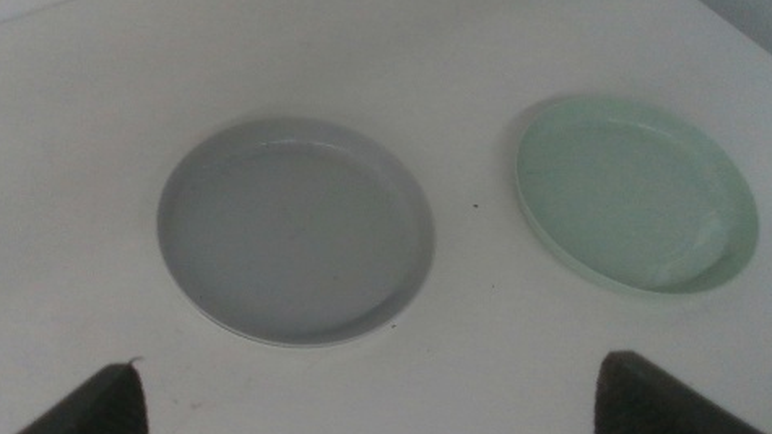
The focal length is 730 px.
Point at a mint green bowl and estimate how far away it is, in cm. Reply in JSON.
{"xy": [636, 200], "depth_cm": 56.3}
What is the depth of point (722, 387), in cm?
48.1
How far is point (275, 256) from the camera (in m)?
0.49
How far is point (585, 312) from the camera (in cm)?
50.1
